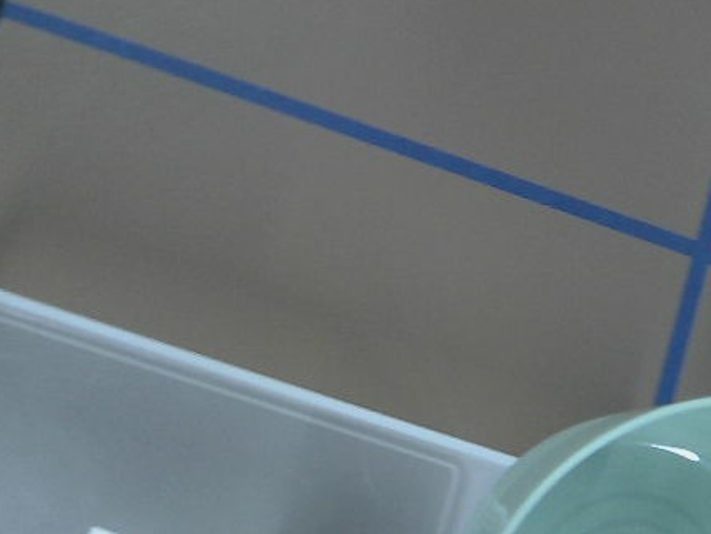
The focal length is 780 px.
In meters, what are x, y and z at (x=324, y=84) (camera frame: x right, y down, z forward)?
(-0.017, -0.099, 0.426)

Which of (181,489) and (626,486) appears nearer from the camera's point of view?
(626,486)

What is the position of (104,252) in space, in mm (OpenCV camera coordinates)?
(-130, -7, 410)

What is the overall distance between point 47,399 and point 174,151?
0.143 metres

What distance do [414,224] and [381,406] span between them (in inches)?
3.87

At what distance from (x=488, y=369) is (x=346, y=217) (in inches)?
4.35

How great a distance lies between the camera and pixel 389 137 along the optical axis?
0.423m

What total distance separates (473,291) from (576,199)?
0.077 m

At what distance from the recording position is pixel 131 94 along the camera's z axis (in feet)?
1.385

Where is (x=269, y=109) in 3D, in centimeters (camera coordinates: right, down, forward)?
(-4.6, -8.5, 42.3)

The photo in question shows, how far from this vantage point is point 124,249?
41.0 cm

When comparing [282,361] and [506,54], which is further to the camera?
[506,54]

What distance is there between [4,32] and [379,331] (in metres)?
0.255

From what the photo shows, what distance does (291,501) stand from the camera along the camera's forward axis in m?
0.393

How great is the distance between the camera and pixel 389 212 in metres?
0.417

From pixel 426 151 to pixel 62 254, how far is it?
0.650 ft

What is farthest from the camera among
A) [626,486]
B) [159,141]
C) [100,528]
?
[159,141]

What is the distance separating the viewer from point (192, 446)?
15.56 inches

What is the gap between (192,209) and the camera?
0.414 metres

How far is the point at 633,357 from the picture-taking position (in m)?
0.410

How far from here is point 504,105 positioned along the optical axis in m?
0.428

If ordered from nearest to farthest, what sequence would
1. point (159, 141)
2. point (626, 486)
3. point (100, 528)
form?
point (626, 486), point (100, 528), point (159, 141)
